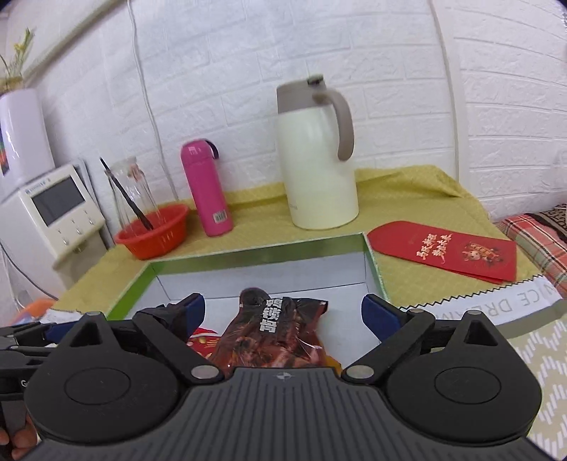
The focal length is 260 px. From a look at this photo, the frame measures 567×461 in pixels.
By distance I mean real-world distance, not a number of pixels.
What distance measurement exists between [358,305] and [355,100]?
39.7 cm

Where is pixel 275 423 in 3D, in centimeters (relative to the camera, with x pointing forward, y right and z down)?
(4.1, -0.2, 3.7)

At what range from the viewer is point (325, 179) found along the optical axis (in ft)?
1.410

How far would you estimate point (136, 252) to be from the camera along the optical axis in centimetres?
49.1

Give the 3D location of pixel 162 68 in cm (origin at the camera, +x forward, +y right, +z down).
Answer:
(47.7, -28.3, -37.1)

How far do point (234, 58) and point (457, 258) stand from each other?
53.9 centimetres

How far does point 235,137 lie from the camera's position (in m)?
0.537

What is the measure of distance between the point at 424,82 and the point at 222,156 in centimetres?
46.7

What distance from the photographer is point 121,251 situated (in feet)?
1.886

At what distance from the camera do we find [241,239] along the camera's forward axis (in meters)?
0.502

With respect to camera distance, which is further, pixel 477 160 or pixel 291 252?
pixel 477 160

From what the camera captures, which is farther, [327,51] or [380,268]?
[327,51]

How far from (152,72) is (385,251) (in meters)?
0.617

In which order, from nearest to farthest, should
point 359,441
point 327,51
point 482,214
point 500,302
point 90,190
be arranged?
point 359,441
point 500,302
point 482,214
point 327,51
point 90,190

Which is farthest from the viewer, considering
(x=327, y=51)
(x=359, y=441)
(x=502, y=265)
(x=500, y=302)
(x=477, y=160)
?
(x=477, y=160)

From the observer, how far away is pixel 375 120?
48.2 cm

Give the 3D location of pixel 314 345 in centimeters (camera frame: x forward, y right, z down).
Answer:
(20.0, 2.4, 9.4)

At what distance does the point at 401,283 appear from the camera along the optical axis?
0.951 ft

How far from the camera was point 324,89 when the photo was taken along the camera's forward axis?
38.2cm

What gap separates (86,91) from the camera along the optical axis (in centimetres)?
50.5

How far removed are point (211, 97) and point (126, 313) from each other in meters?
0.454

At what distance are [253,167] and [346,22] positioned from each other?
37.6 centimetres

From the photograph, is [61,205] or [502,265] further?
[61,205]
